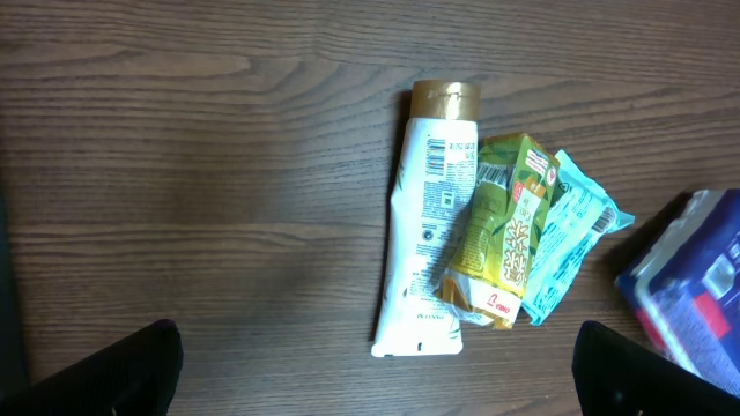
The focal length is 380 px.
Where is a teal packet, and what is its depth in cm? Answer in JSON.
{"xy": [584, 215], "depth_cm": 29.3}
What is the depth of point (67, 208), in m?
0.26
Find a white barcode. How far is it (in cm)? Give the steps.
Position in the image: (435, 145)
Endpoints: (435, 175), (436, 139)
Size in pixels = √((436 - 435)² + (175 - 139)²) = 36 px
Real size ≈ 2.5 cm
Distance = focal length · real size / size in pixels = 380 · 2.5 / 36 = 26.4 cm
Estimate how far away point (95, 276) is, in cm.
26.8
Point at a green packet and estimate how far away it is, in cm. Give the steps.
Position in the image: (487, 272)
Endpoints: (471, 322), (528, 135)
Size in pixels = √((528 - 471)² + (322 - 135)²) = 195 px
Real size ≈ 13.4 cm
Distance = focal length · real size / size in pixels = 380 · 13.4 / 195 = 26.1 cm
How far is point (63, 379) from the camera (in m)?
0.07
